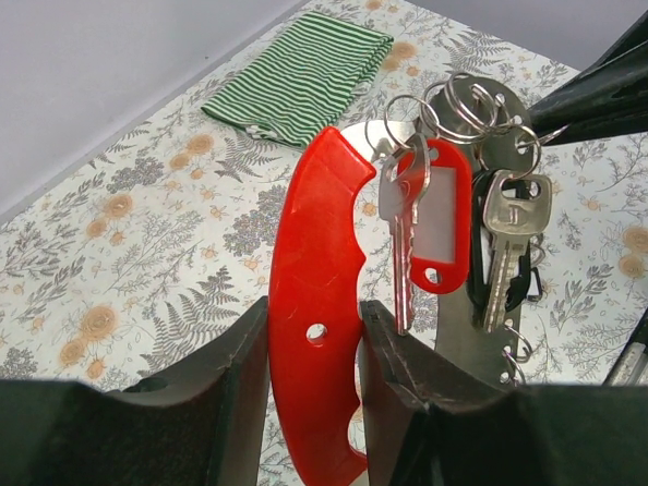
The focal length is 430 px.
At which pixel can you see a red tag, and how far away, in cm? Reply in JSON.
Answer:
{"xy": [439, 216], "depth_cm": 12.5}

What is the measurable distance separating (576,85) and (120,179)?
1.999 ft

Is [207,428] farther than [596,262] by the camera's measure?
No

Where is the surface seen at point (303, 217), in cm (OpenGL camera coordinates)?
(-0.5, 0.7, -11.5)

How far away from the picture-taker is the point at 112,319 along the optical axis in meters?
0.50

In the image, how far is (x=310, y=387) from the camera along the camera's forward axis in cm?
12.2

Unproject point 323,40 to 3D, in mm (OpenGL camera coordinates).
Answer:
(-1, 337, -712)

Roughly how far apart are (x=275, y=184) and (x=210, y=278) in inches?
6.19

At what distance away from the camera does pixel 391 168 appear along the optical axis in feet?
0.40

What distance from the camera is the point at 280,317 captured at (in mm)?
118

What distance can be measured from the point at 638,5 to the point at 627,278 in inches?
15.68

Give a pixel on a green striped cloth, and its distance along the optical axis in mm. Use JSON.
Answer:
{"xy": [302, 73], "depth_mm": 676}

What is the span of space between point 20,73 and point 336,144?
603 mm

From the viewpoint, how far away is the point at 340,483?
0.13 metres

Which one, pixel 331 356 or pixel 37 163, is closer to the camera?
pixel 331 356

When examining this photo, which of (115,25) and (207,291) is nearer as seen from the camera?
(207,291)

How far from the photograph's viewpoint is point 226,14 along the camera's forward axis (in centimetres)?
72.3

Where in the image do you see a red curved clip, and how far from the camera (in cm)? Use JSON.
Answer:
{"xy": [318, 292], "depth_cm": 11.9}

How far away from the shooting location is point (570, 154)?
1.868 feet

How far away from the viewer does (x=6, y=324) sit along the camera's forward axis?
1.670 feet
